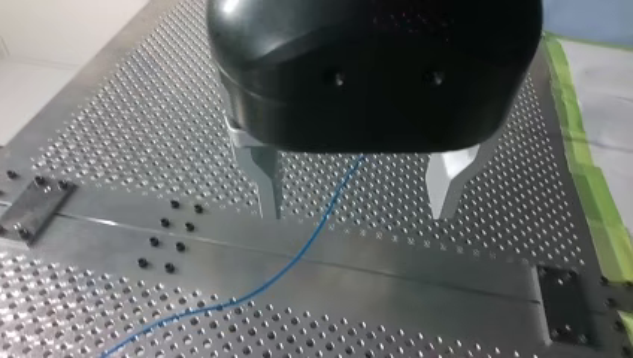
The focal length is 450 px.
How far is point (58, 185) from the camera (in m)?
0.563
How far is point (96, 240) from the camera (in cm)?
51.8
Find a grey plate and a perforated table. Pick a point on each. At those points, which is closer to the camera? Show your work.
Grey plate: at (38, 205), depth ≈ 54.1 cm
Perforated table: at (150, 127), depth ≈ 66.2 cm
Depths: 54.1 < 66.2
Closer to the camera: grey plate
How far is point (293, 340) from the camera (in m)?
0.463
